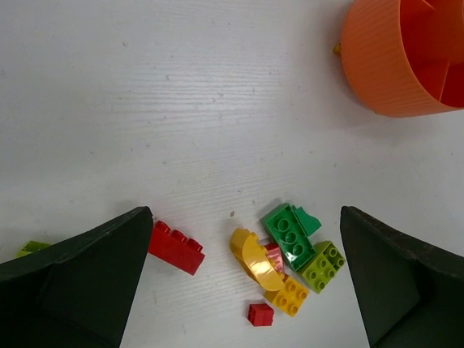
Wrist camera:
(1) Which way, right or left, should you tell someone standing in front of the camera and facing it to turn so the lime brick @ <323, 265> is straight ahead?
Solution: left
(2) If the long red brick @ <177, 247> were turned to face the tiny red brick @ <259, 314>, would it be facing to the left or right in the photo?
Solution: right
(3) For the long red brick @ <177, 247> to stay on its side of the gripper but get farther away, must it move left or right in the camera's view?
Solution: left
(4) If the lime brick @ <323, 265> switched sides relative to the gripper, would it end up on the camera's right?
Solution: no
